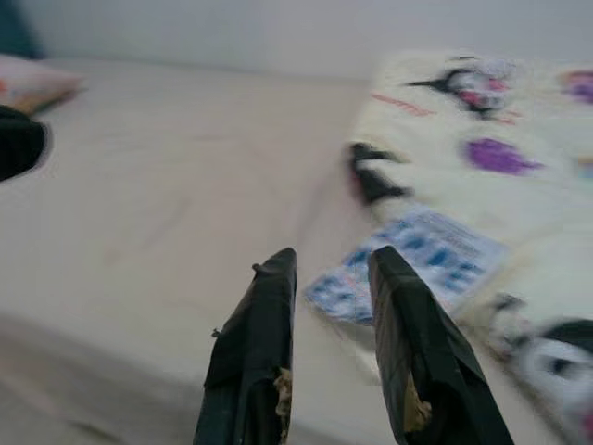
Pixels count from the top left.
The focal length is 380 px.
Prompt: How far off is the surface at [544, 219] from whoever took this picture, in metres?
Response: approx. 0.431 m

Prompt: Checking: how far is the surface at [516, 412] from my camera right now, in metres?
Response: approx. 0.356 m

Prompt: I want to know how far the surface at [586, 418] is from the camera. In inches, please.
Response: approx. 12.0 in

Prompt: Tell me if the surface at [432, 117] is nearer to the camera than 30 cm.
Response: nope

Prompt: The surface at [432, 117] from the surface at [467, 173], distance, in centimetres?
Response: approx. 25.6 cm

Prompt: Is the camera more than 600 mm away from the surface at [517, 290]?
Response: nope

